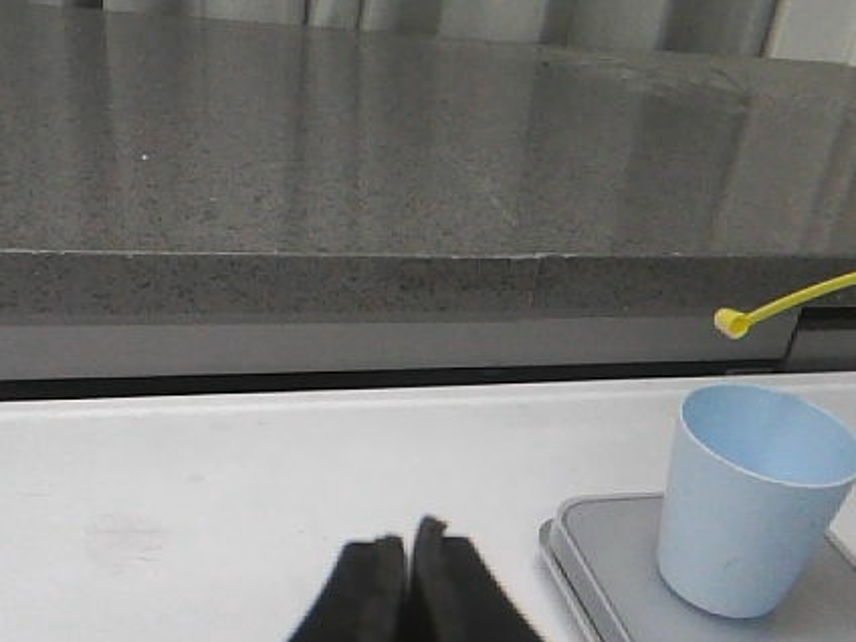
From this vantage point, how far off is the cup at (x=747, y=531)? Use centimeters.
Looks like 40.4 cm.
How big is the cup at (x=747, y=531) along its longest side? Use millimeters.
Approximately 102 mm.
